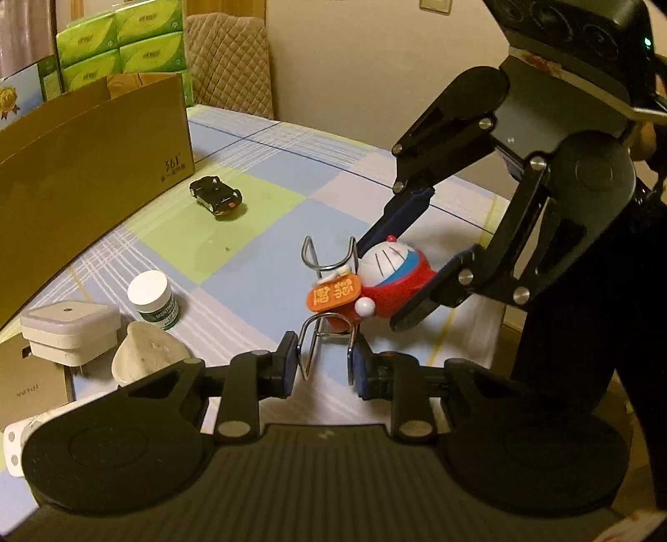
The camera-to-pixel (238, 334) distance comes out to twenty centimetres.
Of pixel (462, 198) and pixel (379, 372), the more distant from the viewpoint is pixel (462, 198).
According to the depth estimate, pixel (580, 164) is nine centimetres from the camera.
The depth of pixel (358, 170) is thirty-six centimetres.
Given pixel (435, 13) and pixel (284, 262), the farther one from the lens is pixel (435, 13).
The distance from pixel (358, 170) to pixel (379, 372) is thirty centimetres.
